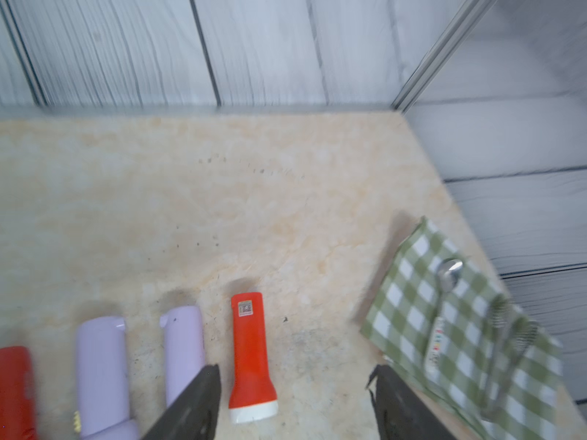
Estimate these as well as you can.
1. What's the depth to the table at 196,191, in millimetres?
Close to 332 mm.
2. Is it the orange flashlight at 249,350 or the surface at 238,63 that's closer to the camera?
I'd say the orange flashlight at 249,350.
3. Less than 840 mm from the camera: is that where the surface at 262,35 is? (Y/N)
Y
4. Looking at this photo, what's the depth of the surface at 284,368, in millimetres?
That's 274 mm.
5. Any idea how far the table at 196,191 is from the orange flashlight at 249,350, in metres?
I get 0.203 m.
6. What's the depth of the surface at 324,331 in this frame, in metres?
I'd estimate 0.308 m.
